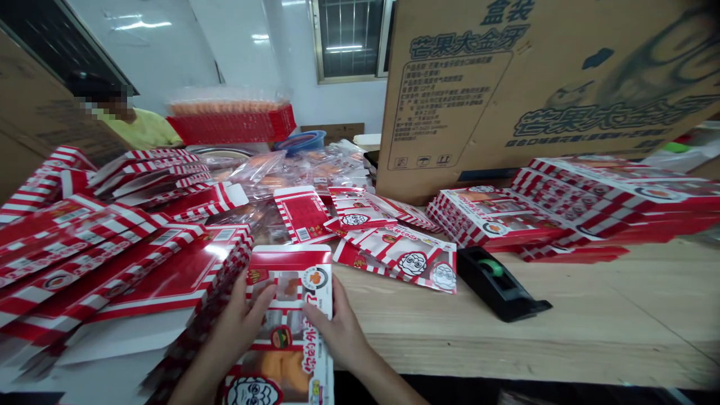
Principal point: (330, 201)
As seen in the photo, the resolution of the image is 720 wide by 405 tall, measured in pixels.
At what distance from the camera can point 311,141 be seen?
90.1 cm

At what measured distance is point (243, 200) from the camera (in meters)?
0.460

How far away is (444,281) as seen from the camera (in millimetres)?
337

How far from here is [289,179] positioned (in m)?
0.587

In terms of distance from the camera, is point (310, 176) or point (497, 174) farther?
point (310, 176)

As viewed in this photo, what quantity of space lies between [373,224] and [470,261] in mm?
209

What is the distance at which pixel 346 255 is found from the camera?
38.6cm

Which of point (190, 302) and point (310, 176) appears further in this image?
point (310, 176)

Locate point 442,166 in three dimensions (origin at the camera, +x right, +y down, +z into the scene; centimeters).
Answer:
(30.1, -12.4, 47.5)

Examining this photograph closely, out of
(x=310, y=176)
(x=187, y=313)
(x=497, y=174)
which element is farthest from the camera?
(x=310, y=176)

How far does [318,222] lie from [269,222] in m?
0.170

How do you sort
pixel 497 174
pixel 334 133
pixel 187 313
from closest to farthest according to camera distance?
pixel 187 313, pixel 497 174, pixel 334 133

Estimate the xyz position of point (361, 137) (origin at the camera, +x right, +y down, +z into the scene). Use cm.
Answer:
(19.4, -52.1, 110.0)

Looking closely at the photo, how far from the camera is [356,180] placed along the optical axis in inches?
25.48

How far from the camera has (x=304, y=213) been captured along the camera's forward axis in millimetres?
485

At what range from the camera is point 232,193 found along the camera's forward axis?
0.488m

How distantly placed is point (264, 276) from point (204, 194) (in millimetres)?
367

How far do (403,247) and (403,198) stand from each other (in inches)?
10.15

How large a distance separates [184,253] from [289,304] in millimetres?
205

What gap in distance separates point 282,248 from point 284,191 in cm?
27.3

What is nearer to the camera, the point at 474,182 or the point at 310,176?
the point at 474,182

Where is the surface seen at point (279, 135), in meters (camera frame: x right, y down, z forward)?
(-0.214, -0.374, 0.757)

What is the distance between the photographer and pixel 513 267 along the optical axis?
0.410 meters
